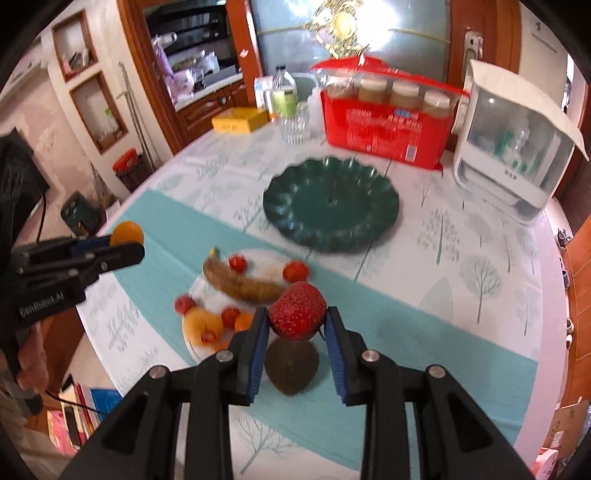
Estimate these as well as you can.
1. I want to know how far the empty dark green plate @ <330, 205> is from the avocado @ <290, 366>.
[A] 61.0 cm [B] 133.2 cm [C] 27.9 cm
C
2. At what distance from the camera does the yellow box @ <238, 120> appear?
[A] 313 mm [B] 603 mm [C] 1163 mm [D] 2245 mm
B
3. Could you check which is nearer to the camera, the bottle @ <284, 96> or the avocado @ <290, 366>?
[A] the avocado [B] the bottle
A
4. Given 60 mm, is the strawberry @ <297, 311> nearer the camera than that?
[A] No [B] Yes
A
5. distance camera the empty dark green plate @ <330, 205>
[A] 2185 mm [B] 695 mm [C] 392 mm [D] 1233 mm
C
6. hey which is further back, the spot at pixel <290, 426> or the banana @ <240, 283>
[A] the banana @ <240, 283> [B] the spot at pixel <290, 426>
A
